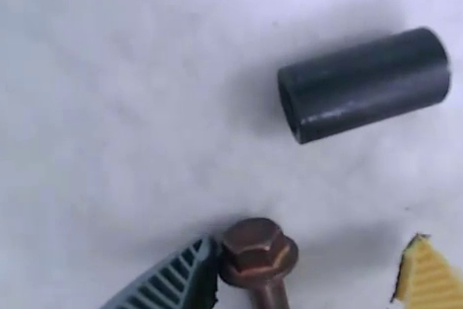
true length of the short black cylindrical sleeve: 4.1 cm
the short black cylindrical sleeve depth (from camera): 10.7 cm
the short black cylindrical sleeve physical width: 1.9 cm
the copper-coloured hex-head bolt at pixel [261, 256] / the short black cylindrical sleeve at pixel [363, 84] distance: 5.1 cm
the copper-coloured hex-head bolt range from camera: 11.9 cm
